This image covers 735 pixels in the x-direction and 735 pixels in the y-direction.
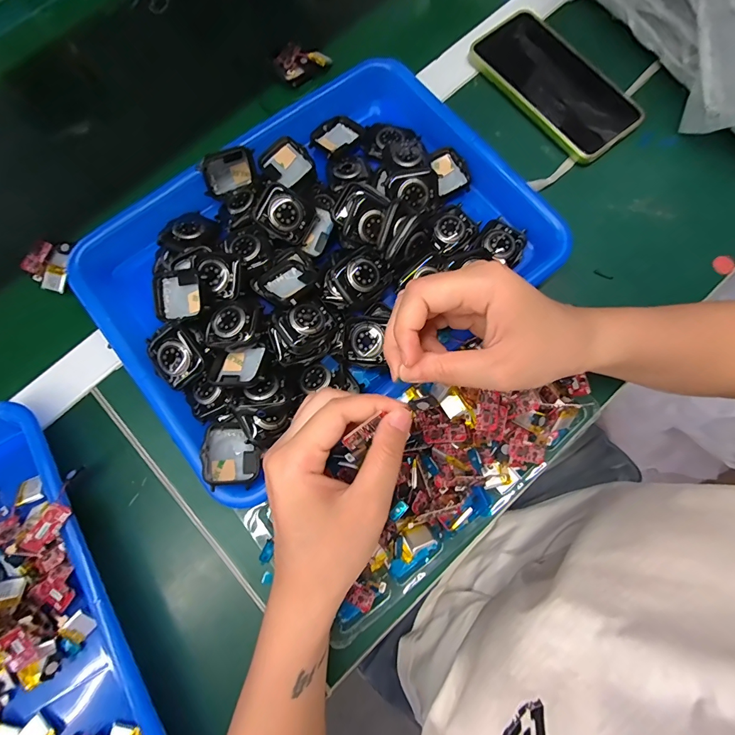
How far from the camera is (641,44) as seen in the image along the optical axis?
0.35 m

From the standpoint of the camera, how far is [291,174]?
32.1cm

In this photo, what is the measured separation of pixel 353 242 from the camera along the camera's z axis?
0.956 ft

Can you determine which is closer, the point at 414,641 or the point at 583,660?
the point at 583,660

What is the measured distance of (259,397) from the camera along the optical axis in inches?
10.24

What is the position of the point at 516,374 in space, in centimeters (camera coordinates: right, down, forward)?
(8.0, 0.4, 20.5)

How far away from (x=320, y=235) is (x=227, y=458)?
18.4 cm

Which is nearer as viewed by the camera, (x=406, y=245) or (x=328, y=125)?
(x=406, y=245)

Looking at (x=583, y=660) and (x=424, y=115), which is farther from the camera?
(x=424, y=115)

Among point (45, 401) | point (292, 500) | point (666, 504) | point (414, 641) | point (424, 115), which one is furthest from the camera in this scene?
point (414, 641)

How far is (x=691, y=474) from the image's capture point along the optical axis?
602 millimetres

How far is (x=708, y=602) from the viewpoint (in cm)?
18.1

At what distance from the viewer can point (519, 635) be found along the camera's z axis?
0.23 metres

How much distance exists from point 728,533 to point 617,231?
25.1 cm

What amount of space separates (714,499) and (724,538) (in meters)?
0.05

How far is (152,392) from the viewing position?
269 mm

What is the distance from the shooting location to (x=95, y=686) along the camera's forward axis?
27.6 cm

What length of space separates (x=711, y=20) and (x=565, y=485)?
43.1 cm

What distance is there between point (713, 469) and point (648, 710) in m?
0.58

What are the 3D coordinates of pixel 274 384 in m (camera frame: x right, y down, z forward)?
(-0.065, 0.012, 0.268)

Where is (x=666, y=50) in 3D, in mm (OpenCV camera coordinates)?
(266, -282, 341)

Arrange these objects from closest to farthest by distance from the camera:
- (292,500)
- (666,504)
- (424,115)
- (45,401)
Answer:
(292,500) → (666,504) → (45,401) → (424,115)

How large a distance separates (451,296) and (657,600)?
0.19 m
